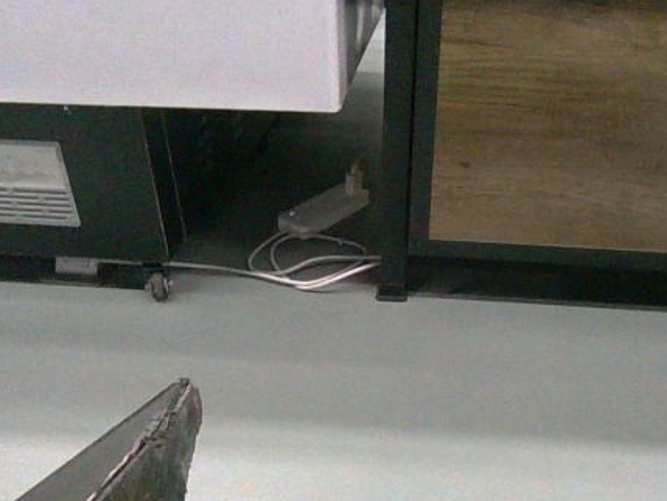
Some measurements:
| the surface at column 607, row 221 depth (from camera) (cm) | 88.7 |
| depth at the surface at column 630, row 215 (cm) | 87.7 |
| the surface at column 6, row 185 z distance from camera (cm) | 101.9 |
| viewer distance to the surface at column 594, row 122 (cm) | 81.8 |
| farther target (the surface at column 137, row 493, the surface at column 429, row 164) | surface at column 429, row 164 |
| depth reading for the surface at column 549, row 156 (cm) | 85.2 |
